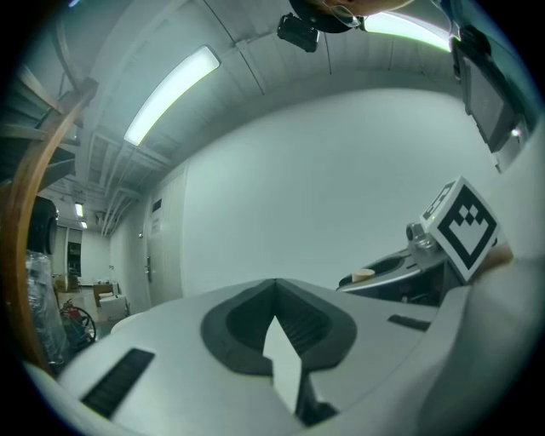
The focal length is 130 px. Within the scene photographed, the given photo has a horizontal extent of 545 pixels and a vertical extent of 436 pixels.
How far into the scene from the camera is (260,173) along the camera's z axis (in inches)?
27.67

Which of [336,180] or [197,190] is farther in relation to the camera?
[197,190]

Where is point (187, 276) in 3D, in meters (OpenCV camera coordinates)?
(-0.574, 0.403, 0.728)

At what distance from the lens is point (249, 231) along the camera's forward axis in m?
0.657

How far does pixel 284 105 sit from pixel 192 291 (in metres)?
1.449

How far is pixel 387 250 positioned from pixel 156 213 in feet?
5.622

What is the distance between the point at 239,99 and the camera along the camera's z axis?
0.855 meters

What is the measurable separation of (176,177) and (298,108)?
1.133 meters

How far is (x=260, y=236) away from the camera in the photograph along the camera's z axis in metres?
0.635

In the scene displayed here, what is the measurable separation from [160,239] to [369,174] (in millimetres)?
1533

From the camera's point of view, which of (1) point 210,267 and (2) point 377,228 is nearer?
(2) point 377,228

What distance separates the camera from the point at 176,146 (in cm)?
103.9

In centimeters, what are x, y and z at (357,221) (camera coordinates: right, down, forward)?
(36.9, 2.3, 50.6)

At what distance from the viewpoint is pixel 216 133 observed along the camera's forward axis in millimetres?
910

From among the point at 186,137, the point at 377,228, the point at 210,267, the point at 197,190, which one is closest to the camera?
the point at 377,228

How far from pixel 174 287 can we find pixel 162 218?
0.597 metres

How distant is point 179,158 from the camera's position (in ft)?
3.356

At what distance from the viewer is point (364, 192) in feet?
1.682

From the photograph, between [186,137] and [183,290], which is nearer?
[183,290]

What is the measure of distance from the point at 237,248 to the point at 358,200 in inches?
25.35

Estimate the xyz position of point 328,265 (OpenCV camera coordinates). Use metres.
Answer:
(0.239, 0.211, 0.513)

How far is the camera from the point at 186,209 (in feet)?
2.748

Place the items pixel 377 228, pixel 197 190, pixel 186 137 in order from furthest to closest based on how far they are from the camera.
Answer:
1. pixel 186 137
2. pixel 197 190
3. pixel 377 228
